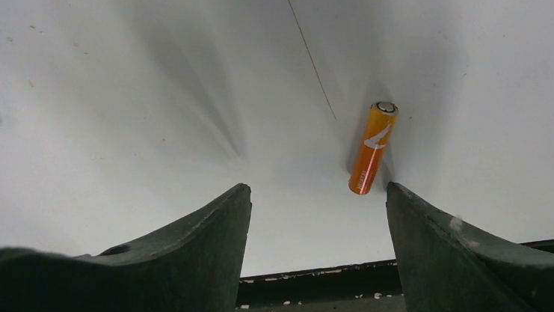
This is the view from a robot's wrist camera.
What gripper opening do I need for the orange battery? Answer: Roughly 0.4 inches
